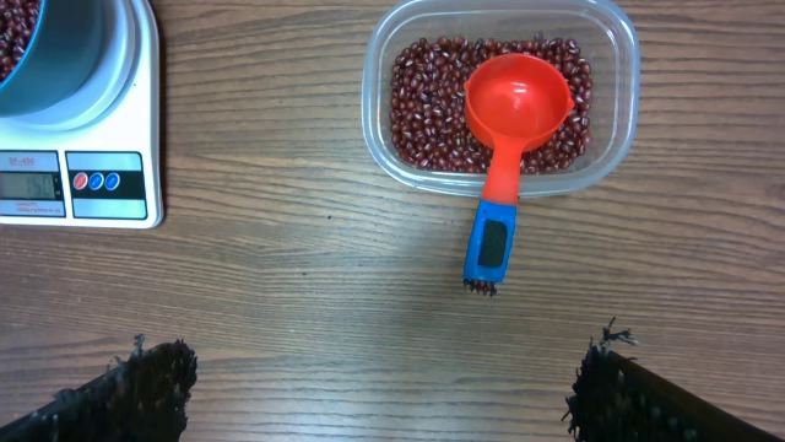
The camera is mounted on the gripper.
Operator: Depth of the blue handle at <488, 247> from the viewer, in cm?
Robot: 22.1 cm.
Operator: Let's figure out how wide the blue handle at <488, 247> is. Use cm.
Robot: 2.3 cm.
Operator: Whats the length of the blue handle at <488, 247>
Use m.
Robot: 0.044 m.
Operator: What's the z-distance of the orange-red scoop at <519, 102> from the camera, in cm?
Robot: 27.0 cm.
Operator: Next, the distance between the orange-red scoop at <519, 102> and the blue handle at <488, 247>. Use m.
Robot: 0.112 m.
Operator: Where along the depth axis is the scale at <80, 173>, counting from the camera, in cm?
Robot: 32.1 cm.
